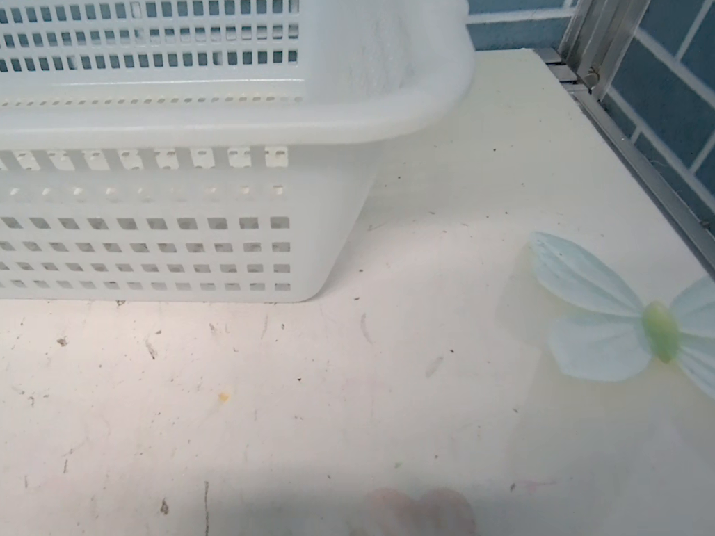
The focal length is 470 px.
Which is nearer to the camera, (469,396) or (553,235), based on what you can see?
(469,396)

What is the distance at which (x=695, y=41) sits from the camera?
1.288 ft

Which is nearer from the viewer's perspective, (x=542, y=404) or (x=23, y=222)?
(x=23, y=222)

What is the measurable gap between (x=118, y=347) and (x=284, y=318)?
0.249 ft

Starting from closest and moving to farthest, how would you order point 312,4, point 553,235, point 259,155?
point 259,155 → point 553,235 → point 312,4

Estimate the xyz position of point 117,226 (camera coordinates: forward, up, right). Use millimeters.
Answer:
(168, 15, -91)

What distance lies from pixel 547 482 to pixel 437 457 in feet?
0.12

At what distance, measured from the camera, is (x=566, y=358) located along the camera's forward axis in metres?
0.22

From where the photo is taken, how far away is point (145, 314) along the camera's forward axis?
0.669 ft

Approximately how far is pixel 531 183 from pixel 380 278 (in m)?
0.11

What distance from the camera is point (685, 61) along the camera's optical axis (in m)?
0.40

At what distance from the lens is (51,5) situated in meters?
0.31

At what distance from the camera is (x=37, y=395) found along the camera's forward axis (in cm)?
16.9

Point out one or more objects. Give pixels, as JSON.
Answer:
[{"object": "white perforated basket", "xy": [14, 125]}]

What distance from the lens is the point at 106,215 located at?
0.16 meters

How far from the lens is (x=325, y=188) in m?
0.16

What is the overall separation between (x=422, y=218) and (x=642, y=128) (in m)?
0.26

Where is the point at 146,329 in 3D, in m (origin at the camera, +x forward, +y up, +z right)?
(0.198, -0.026, -0.096)
